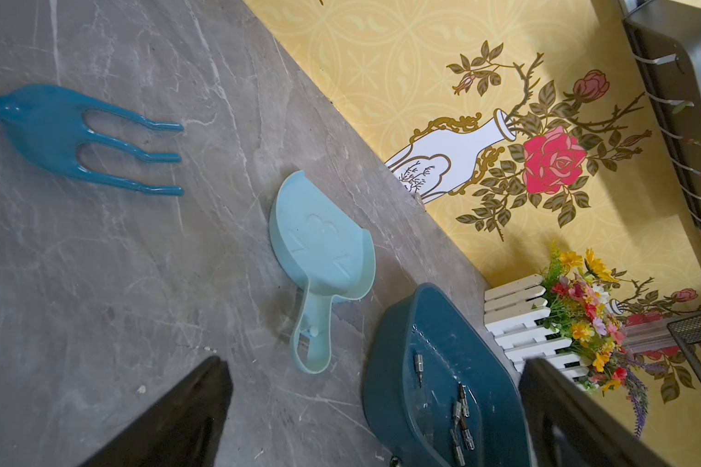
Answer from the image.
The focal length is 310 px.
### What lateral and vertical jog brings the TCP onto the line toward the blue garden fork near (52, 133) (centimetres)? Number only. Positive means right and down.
[-20.8, -3.4]

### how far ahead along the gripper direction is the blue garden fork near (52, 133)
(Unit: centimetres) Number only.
13.5

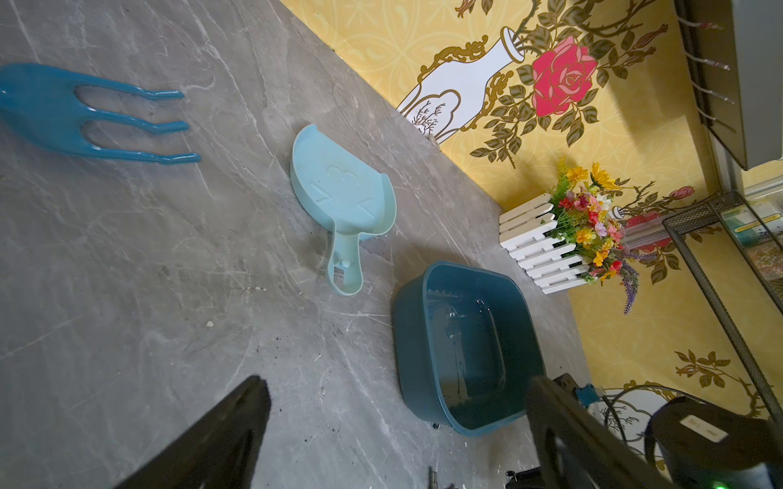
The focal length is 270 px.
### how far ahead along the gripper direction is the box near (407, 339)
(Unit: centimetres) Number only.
15.4

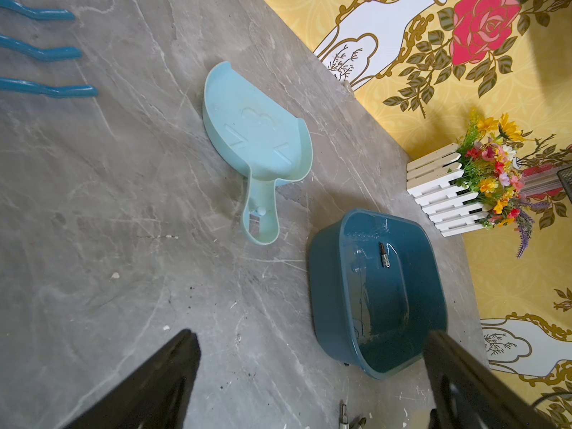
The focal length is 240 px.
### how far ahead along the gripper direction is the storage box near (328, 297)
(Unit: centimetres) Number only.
12.5

